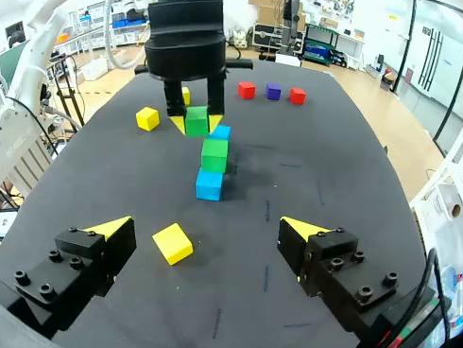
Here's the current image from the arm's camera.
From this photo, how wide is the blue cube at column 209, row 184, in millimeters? It's about 30 mm across.
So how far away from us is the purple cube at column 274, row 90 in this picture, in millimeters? Estimated at 442 mm.
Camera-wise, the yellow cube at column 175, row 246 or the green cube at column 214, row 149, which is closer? Going with the yellow cube.
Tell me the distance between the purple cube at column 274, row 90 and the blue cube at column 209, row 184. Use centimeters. Straight line: 31.2 cm.
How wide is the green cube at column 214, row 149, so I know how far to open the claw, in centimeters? I'd estimate 2.9 cm.
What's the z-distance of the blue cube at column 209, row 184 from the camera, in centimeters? Depth: 23.6 cm.
